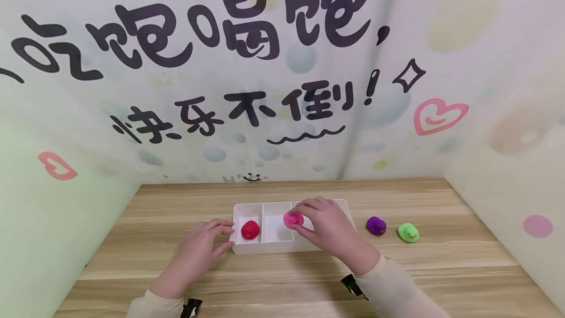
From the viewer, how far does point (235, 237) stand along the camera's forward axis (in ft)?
1.785

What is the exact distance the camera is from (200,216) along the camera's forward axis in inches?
23.40

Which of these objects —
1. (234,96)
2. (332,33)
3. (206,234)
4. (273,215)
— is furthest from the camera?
(273,215)

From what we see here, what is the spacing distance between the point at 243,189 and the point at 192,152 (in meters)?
0.201

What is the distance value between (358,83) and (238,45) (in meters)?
0.254

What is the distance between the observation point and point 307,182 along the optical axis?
706 mm

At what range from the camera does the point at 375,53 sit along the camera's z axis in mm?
410

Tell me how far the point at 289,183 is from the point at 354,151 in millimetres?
234

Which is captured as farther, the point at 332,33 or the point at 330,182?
the point at 330,182

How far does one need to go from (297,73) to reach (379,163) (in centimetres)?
41.9

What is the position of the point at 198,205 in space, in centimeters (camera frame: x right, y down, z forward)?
(-25.0, 15.3, 62.3)

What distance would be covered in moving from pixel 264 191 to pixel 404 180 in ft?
1.537

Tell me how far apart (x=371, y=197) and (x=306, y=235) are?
0.332 m

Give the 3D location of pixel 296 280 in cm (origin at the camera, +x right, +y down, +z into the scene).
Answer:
(2.9, 29.1, 45.8)

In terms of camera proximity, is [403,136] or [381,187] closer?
[403,136]

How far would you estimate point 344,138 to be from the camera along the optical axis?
56.1 centimetres

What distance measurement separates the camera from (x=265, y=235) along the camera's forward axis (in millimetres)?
549

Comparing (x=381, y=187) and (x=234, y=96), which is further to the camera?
(x=381, y=187)

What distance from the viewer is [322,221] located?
0.379 metres

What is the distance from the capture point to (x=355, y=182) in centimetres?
70.3

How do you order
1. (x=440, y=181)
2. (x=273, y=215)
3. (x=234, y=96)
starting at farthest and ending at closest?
(x=440, y=181) > (x=273, y=215) > (x=234, y=96)

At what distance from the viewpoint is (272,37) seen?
375 millimetres

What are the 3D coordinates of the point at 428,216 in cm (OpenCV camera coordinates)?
(41.0, 18.0, 59.4)
